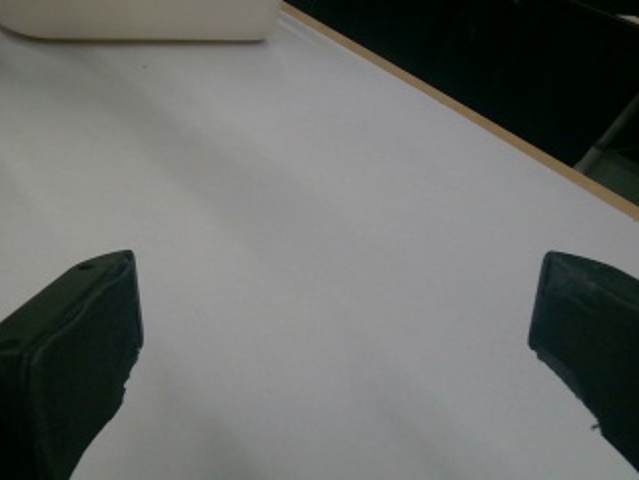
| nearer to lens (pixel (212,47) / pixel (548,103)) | Pixel (212,47). |
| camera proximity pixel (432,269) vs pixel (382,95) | Pixel (432,269). |
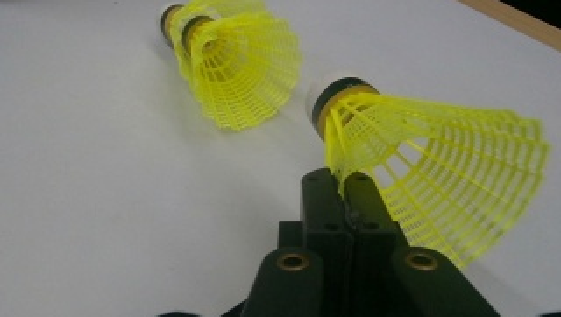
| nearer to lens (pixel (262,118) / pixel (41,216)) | Pixel (41,216). |
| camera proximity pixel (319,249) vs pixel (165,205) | Pixel (319,249). |
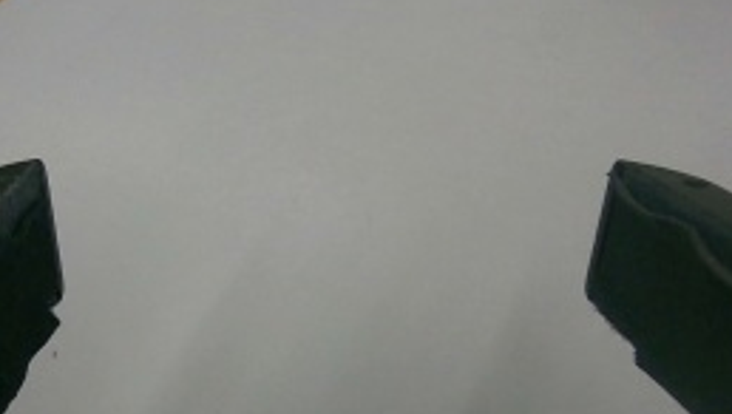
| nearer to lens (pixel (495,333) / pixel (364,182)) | Pixel (495,333). |
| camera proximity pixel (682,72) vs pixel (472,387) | Pixel (472,387). |
